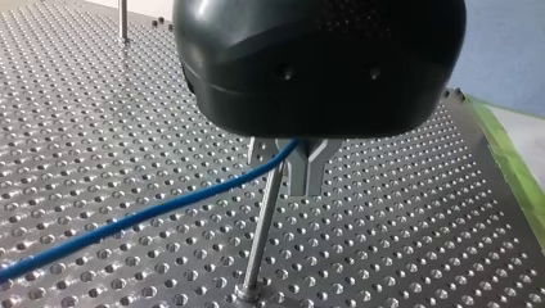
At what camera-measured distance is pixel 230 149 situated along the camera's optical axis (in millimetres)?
403

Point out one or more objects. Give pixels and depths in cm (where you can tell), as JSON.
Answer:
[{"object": "thin metal post", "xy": [261, 227], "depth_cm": 22.7}, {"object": "cable", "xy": [148, 214]}, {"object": "bench", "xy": [97, 116], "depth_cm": 40.7}]

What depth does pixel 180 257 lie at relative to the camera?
274 mm

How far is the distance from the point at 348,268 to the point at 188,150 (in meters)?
0.19

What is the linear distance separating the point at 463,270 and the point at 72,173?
0.33 metres

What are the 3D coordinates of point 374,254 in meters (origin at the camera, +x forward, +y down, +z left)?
(0.315, 0.071, -0.079)

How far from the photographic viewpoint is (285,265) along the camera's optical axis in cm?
28.7

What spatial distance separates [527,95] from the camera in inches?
29.11

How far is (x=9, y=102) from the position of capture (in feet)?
1.31

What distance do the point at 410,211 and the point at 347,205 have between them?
2.52 inches

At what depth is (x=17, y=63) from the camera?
47.1 centimetres

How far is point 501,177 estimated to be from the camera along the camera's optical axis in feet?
1.54

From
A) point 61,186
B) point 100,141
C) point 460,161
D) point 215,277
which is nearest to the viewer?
point 215,277

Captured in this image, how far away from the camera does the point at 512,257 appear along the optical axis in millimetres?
346

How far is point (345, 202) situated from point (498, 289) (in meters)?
0.14

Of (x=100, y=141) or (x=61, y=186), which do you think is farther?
(x=100, y=141)

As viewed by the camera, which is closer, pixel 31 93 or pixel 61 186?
pixel 61 186

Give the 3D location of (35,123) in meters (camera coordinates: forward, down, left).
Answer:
(0.373, -0.040, 0.230)
